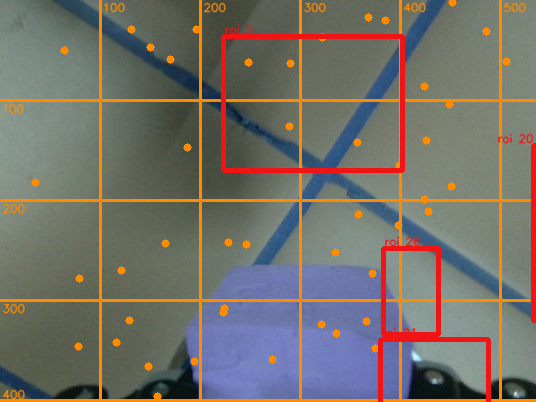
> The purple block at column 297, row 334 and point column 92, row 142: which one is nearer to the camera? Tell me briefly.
The purple block at column 297, row 334.
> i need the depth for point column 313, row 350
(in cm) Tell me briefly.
Roughly 11.1 cm.
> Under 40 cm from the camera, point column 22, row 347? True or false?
True.
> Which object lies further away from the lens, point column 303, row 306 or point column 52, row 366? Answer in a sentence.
I think point column 52, row 366.
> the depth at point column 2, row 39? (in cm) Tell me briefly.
Estimated at 24.4 cm.
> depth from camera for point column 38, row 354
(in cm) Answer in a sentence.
Its depth is about 26.6 cm.
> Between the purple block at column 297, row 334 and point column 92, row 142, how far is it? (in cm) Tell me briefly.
About 20.2 cm.
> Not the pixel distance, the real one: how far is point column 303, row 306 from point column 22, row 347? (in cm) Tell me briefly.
Just about 24.1 cm.
